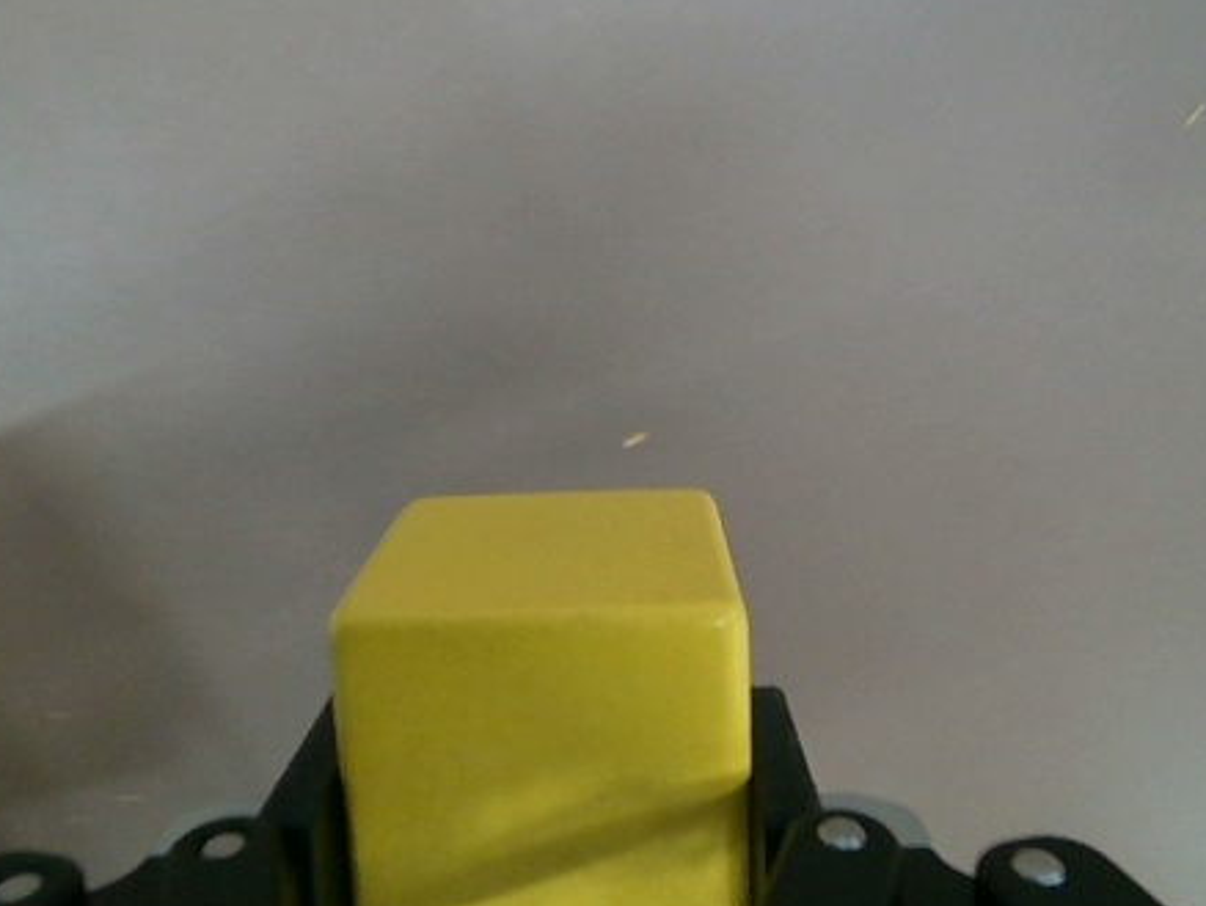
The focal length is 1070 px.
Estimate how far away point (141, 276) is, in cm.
42.7
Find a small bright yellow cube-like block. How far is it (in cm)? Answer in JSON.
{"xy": [541, 648], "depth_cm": 12.2}
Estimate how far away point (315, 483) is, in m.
0.453
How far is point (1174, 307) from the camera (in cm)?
40.8
